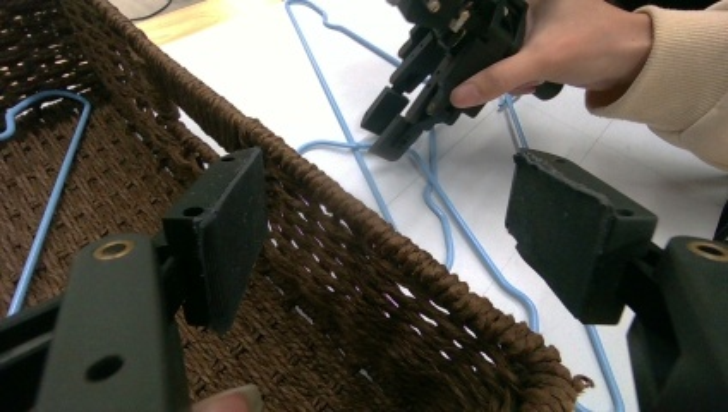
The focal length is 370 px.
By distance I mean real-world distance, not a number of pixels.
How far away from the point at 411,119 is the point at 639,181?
0.215 meters

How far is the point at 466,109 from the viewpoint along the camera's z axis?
0.255 m

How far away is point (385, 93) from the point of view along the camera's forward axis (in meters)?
0.297

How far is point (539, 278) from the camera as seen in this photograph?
9.95 inches

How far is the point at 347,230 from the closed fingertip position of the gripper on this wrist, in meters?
0.038

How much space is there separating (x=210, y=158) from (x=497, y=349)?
177mm

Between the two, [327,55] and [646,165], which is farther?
[327,55]

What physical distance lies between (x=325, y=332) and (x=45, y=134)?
26.9 centimetres

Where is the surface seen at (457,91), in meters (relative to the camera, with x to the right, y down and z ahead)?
(0.059, -0.073, 0.236)

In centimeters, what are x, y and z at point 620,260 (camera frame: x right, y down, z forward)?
(5.4, 1.1, 7.8)

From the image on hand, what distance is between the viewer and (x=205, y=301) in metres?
0.079

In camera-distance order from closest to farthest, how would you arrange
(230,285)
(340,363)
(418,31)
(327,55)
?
(230,285), (340,363), (418,31), (327,55)

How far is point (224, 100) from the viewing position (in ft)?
0.554

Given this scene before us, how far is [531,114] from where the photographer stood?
0.364 meters

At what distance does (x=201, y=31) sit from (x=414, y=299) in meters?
0.405

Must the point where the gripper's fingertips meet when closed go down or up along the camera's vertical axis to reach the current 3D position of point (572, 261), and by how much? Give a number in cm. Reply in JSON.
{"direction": "down", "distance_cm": 1.8}

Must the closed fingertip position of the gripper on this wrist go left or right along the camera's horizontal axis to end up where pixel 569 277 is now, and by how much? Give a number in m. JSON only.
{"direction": "right", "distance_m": 0.044}

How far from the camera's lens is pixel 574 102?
38.2 cm

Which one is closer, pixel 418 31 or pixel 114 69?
pixel 114 69

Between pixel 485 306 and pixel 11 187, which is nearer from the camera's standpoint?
pixel 485 306

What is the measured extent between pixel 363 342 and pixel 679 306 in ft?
0.452

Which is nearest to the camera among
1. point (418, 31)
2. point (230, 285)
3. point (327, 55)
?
point (230, 285)

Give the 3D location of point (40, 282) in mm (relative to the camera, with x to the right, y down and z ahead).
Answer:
(-191, 45, 218)

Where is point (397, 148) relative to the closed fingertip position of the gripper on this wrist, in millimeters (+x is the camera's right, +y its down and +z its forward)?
(21, -39, 178)

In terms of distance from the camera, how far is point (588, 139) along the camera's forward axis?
1.139ft

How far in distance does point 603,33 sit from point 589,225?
0.208 meters

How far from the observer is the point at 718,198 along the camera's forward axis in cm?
31.4
